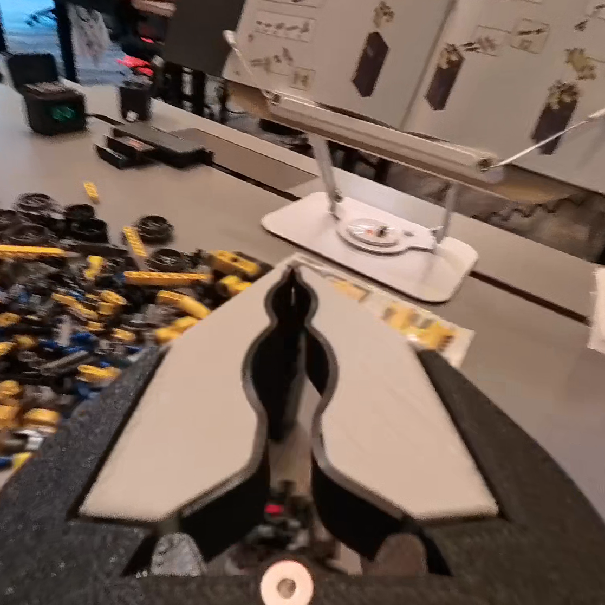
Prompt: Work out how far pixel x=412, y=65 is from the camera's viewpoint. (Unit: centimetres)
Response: 35.3 cm.

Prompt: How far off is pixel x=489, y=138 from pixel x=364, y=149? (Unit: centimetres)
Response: Roughly 10.1 cm in a straight line.

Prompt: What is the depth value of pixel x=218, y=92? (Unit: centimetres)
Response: 202.4 cm, roughly.

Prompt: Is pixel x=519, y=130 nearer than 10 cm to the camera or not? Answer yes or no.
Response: No.

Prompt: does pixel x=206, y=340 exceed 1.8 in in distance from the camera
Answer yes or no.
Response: Yes.

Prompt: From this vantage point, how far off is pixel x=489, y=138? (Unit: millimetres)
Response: It's 339 mm away.

